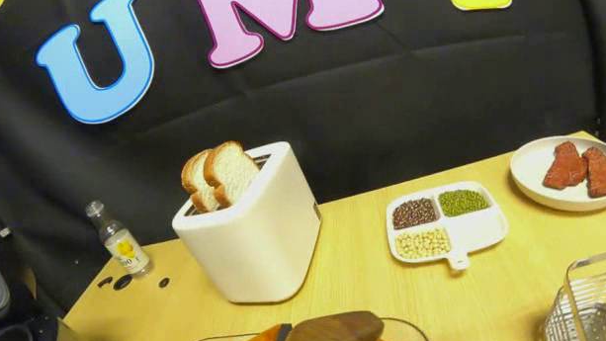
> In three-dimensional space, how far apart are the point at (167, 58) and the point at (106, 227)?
40.0 cm
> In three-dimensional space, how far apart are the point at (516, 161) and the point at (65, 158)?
99.2 cm
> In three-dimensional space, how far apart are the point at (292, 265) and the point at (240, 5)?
52.3 cm
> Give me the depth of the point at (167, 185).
67.5 cm
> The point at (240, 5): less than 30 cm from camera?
No
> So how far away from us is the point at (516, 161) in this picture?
44.4 cm
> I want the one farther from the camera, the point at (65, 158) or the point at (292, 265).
The point at (65, 158)
